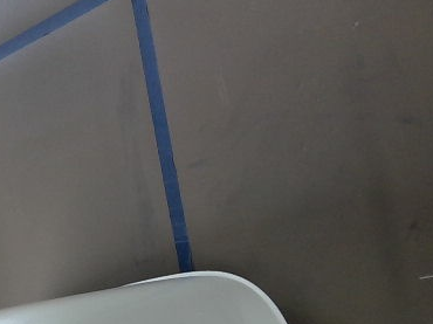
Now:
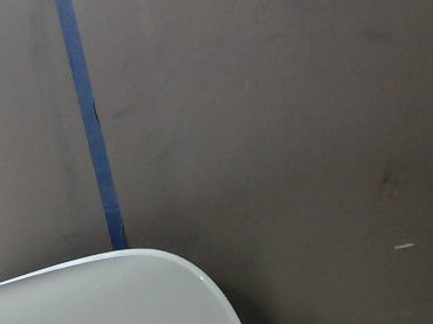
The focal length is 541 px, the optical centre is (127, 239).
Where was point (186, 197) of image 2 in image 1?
[249, 233]
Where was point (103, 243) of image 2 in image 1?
[172, 269]
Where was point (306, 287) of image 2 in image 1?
[347, 307]
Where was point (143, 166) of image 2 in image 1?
[212, 207]
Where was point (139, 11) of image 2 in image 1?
[218, 86]
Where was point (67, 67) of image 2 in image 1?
[150, 124]
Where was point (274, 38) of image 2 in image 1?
[328, 115]
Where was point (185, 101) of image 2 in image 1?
[252, 158]
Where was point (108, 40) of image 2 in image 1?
[188, 106]
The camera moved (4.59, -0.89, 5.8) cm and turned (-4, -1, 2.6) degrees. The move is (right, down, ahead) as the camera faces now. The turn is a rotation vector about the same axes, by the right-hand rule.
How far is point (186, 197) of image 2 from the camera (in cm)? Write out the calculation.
Match in image 1: (249, 233)
Lens distortion: small
Corrected for the turn = (249, 233) rotated by (4, 1, -2.6) degrees = (258, 189)
Shift in x = 258 - 186 = 72 px
Pixels from centre = 258 - 127 = 131 px
Depth = (focal length * move right - pixels from centre * move ahead) / shift = (541 * 4.59 - 131 * 5.8) / 72 = (2483.19 - 759.8) / 72 = 1723.39 / 72 = 23.9 cm
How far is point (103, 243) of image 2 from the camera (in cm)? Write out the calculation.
Match in image 1: (172, 269)
Lens distortion: small
Corrected for the turn = (172, 269) rotated by (4, 1, -2.6) degrees = (182, 229)
Shift in x = 182 - 103 = 79 px
Pixels from centre = 182 - 127 = 55 px
Depth = (focal length * move right - pixels from centre * move ahead) / shift = (541 * 4.59 - 55 * 5.8) / 79 = (2483.19 - 319) / 79 = 2164.19 / 79 = 27.4 cm
